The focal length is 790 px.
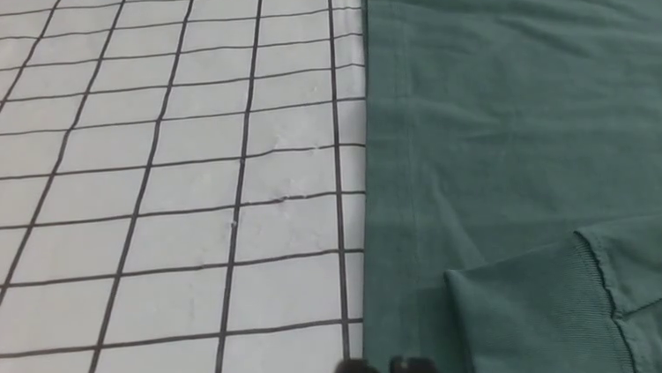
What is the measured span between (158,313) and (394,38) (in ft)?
0.764

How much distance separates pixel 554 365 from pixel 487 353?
0.024 metres

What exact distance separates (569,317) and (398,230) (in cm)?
8.2

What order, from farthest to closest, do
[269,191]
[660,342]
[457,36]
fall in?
[457,36], [269,191], [660,342]

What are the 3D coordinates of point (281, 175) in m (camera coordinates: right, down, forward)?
(-0.023, -0.005, 0.375)

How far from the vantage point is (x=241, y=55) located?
18.30 inches

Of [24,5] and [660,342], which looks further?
[24,5]

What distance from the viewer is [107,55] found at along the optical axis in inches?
18.62

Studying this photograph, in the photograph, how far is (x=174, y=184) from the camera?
0.375 metres

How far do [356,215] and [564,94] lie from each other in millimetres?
141

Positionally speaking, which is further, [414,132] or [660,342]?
[414,132]

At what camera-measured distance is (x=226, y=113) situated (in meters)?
0.419

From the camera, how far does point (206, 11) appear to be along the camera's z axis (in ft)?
1.674

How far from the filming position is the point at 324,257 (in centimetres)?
33.0

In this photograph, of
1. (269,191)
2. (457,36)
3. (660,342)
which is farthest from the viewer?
(457,36)

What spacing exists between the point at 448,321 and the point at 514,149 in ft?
0.374

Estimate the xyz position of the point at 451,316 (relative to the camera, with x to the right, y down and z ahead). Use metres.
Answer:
(0.046, 0.050, 0.301)

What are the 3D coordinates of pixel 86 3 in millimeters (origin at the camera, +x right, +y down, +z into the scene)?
(-156, -117, 525)

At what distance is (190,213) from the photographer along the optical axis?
0.358 metres

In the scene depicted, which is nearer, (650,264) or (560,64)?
(650,264)

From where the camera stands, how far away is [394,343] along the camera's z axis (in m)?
0.292

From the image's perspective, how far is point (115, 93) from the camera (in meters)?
0.439

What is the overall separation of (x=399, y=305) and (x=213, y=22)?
0.260 metres
